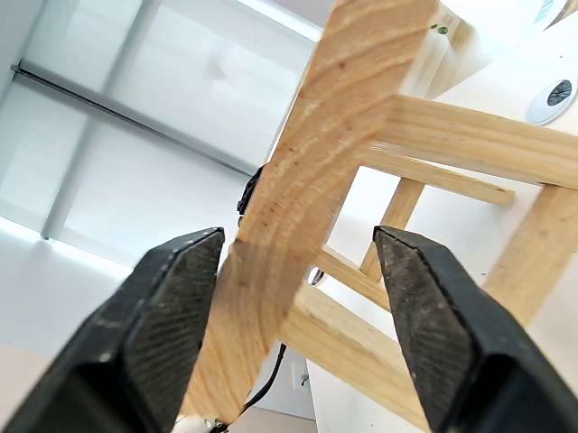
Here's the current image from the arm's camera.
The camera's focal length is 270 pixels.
<question>What's the camera depth reading for the surface at (x=559, y=39), in centimeters?</question>
<answer>28.9 cm</answer>
<question>distance camera the surface at (x=153, y=264)
Measure in centimeters.</question>
<answer>6.7 cm</answer>
<question>From the camera, how far is the board near (x=316, y=171), in centimeters?</question>
<answer>9.5 cm</answer>
<question>Of the surface at (x=363, y=143) and the surface at (x=386, y=373), which has the smaller depth?</question>
<answer>the surface at (x=363, y=143)</answer>
<question>Depth of the surface at (x=252, y=374) from the viewer, in centimeters?</question>
<answer>10.5 cm</answer>
